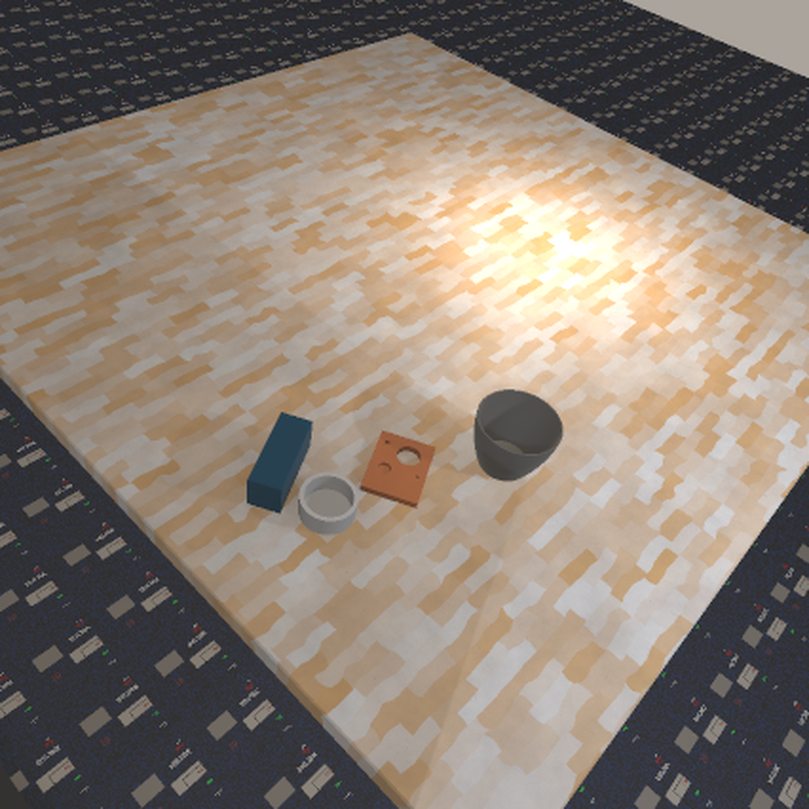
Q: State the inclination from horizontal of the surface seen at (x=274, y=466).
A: ~0 degrees.
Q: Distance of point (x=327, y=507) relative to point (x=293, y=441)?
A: ~8 cm.
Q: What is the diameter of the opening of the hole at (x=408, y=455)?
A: ~3 cm.
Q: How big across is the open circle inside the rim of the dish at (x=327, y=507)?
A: ~5 cm.
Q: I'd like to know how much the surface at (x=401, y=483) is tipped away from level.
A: ~0 degrees.
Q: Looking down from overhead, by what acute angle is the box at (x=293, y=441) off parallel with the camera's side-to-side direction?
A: ~77 degrees.
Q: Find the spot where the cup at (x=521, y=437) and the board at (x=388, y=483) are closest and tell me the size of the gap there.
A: ~4 cm.
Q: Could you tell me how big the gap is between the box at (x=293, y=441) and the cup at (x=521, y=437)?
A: ~18 cm.
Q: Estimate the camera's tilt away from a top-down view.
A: ~44 degrees.
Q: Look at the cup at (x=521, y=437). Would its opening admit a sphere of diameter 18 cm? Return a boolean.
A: False
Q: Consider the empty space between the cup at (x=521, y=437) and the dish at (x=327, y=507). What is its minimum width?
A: ~15 cm.
